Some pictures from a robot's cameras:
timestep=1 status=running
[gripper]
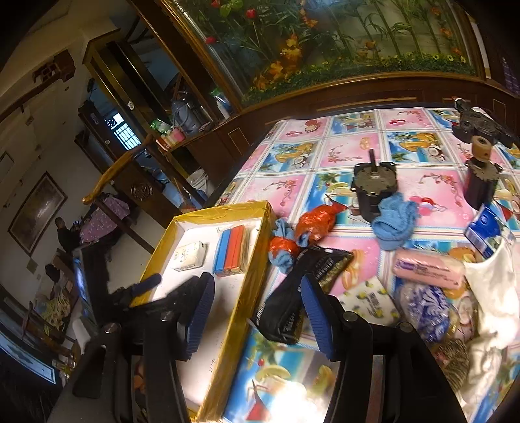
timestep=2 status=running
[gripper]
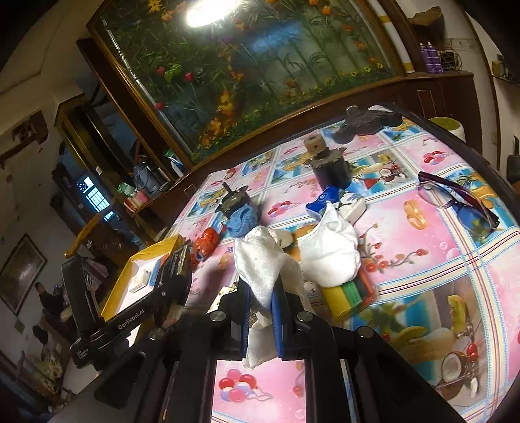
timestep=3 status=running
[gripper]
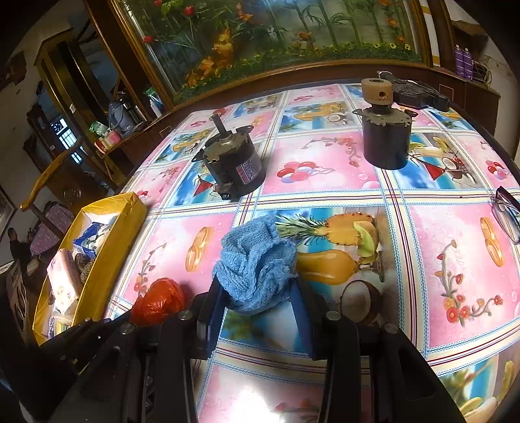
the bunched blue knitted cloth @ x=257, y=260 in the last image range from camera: 10 centimeters
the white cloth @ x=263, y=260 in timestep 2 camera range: 12 centimeters
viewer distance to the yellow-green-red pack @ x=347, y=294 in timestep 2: 16 centimeters
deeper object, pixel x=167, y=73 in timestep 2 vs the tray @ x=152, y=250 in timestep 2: Pixel x=167, y=73 in timestep 2
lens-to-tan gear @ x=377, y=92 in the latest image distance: 14 centimeters
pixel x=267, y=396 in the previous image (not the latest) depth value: 14 centimeters
